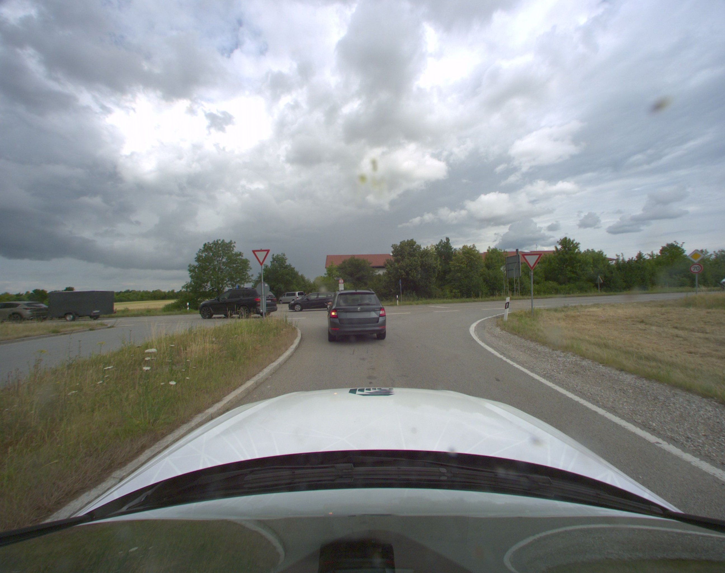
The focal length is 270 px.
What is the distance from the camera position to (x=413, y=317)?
42.9 feet

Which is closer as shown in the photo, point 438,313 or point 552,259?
point 438,313

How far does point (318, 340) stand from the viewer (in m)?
7.91

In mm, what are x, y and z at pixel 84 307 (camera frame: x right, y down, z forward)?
(-21572, 1666, 20664)

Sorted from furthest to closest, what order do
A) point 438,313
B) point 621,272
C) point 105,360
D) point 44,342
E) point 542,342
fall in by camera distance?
point 621,272 → point 438,313 → point 44,342 → point 542,342 → point 105,360

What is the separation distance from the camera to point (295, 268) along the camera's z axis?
49.6 meters

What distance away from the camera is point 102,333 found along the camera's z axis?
11168 millimetres

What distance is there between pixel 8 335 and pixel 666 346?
20.0 meters

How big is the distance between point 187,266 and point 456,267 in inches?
1368

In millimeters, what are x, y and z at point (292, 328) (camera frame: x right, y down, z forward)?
(-2586, 1475, 9363)

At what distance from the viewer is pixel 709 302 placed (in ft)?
42.5

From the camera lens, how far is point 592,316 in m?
11.4

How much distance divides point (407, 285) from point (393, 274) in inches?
120

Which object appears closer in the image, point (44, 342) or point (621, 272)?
point (44, 342)

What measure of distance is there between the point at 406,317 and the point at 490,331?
197 inches

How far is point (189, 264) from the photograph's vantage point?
111 feet

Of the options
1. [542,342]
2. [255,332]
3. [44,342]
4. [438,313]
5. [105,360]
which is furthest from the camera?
[438,313]

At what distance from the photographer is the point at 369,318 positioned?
23.5ft

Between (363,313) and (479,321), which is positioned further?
(479,321)

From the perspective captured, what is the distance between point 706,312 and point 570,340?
10.5m

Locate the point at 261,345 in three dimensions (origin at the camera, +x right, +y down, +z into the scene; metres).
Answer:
(-2.52, 1.42, 6.46)

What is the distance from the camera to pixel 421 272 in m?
35.5

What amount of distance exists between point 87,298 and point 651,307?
120 feet
